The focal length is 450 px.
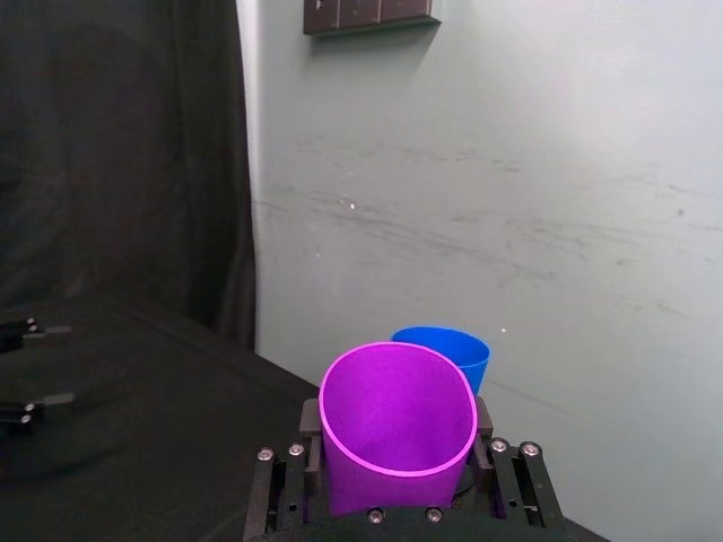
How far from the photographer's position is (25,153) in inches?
27.72

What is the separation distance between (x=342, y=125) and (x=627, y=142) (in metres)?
0.47

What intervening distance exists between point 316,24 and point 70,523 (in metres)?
0.76

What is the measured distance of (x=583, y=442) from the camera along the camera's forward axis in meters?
0.63

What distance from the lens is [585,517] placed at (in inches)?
25.41

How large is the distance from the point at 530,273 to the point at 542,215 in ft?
0.28

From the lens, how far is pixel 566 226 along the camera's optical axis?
592mm

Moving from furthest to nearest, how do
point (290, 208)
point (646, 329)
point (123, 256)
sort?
point (290, 208), point (123, 256), point (646, 329)

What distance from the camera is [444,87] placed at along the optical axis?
0.67 metres

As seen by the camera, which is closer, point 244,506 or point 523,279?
point 244,506

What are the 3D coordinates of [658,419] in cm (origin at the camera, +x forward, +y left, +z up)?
(55.9, -37.7, -18.8)

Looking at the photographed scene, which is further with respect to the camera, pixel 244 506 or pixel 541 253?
pixel 541 253

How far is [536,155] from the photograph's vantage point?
602 millimetres

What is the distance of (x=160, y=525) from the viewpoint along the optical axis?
34.4cm

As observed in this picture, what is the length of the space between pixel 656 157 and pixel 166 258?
0.83m

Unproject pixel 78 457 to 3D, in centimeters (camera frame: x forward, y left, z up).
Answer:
(40.6, 26.0, -17.2)

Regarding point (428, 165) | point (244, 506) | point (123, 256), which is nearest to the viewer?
point (244, 506)

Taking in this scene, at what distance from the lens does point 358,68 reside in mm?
771

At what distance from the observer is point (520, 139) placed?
612mm

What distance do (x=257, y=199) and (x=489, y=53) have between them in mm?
591

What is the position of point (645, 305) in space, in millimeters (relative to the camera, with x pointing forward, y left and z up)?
(546, -353, -42)

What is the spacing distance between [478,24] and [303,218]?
1.585 feet

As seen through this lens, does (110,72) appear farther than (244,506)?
Yes
